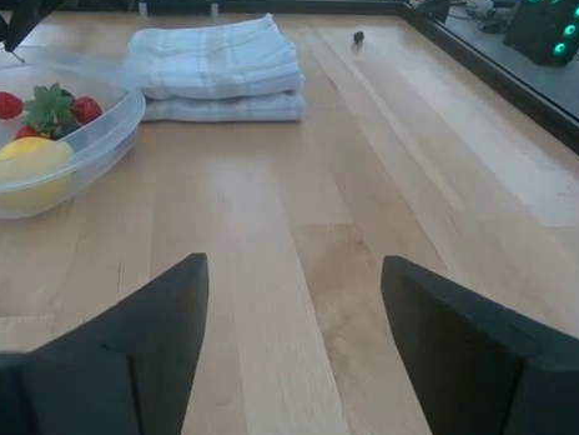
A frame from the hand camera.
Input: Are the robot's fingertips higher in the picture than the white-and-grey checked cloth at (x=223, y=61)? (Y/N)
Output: N
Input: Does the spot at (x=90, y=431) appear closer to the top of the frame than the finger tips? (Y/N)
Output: N
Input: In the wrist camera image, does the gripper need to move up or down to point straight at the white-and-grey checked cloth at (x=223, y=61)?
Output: up
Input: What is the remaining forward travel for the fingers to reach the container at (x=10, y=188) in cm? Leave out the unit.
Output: 12.9
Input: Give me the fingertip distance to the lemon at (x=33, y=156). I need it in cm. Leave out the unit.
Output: 20.5
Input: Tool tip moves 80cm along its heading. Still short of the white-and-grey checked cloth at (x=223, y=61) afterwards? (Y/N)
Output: N
